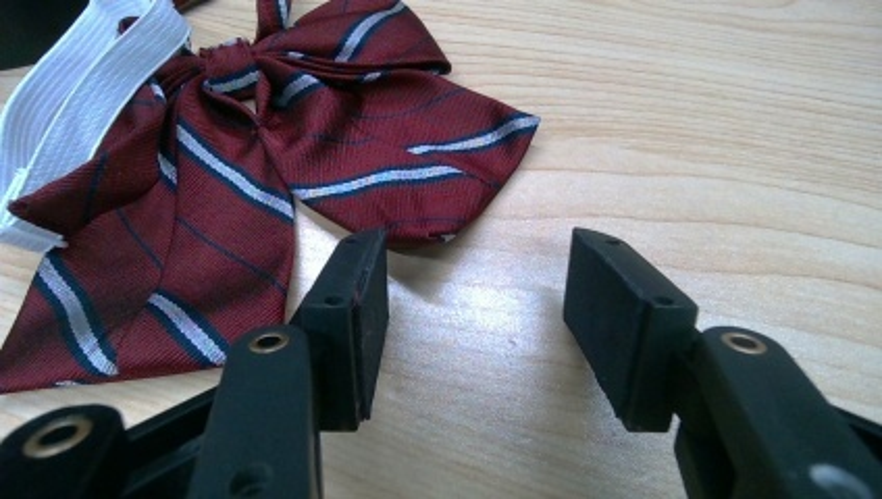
What's the knot's width, in inches?

0.6 inches

Which of these is closer to the viewer: the white elastic strap or the knot?

the white elastic strap

